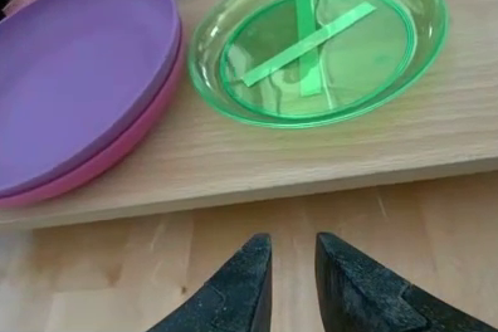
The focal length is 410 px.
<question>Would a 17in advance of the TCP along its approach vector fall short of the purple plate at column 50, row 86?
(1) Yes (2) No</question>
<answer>(2)</answer>
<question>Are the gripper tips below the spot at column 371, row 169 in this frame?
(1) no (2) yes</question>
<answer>(2)</answer>
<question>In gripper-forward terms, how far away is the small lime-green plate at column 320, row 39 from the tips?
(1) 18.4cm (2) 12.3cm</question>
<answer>(1)</answer>
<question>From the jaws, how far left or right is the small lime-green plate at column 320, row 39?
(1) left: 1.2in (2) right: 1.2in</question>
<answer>(2)</answer>
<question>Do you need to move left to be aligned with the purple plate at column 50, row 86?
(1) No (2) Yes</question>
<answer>(2)</answer>
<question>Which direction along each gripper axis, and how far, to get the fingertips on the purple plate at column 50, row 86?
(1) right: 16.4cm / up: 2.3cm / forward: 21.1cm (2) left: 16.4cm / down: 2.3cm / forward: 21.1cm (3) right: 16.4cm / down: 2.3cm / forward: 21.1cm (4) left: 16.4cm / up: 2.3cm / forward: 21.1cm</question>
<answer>(4)</answer>
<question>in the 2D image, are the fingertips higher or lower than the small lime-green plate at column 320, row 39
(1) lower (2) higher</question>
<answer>(1)</answer>
